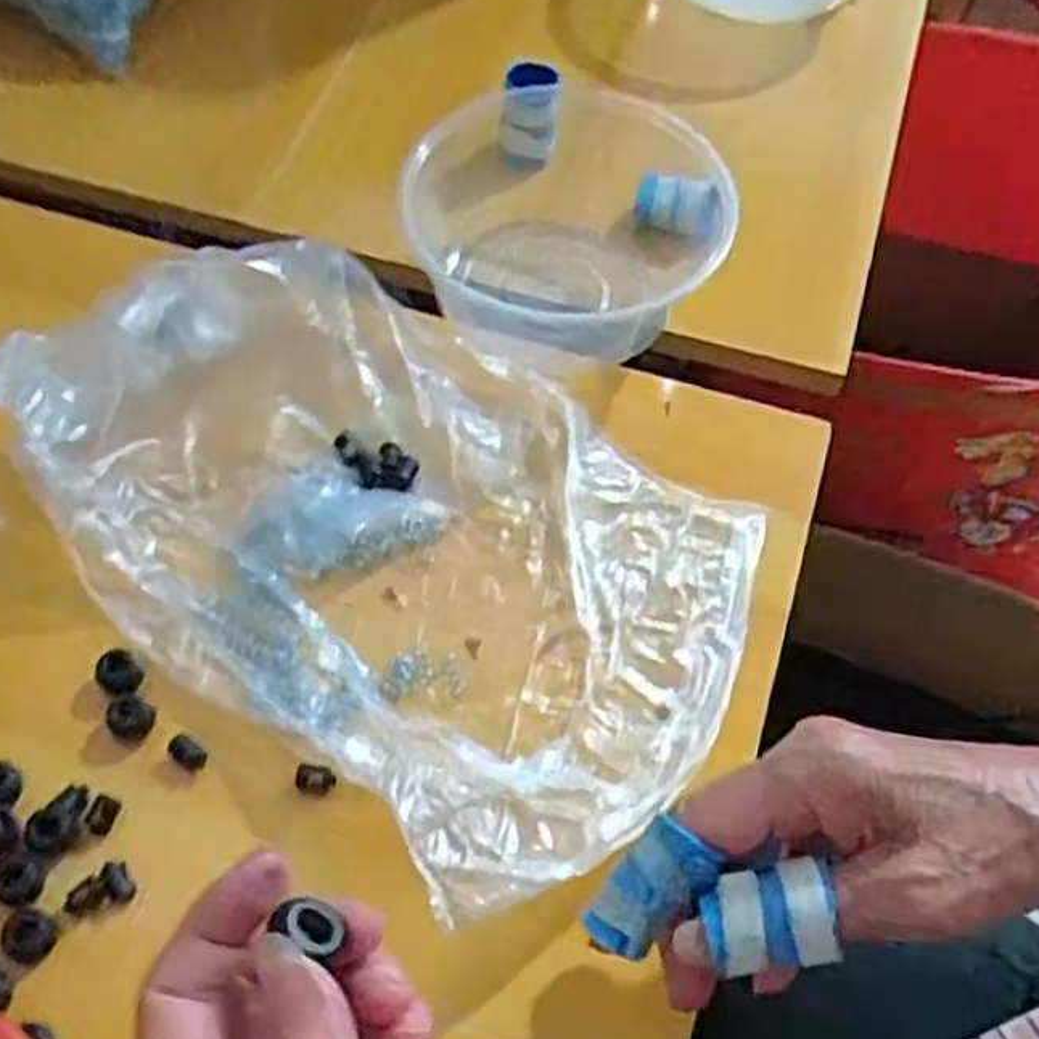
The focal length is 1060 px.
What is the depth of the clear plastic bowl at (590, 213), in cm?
49.7
